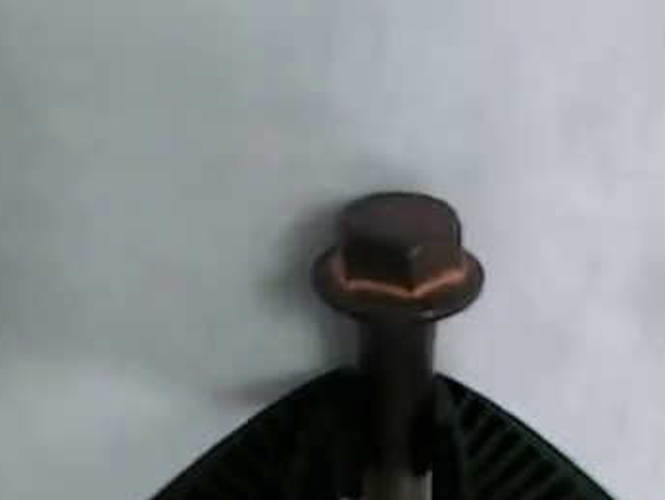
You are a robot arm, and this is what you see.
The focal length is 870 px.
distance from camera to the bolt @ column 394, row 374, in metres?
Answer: Estimated at 0.111 m.
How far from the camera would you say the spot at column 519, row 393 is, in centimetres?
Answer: Its depth is about 12.0 cm.
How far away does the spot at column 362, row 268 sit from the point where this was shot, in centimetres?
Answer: 10.5 cm, roughly.
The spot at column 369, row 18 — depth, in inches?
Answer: About 4.1 in from the camera.
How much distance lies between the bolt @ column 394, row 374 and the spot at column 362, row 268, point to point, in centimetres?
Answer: About 1.6 cm, straight-line.
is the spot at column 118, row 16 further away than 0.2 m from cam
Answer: No
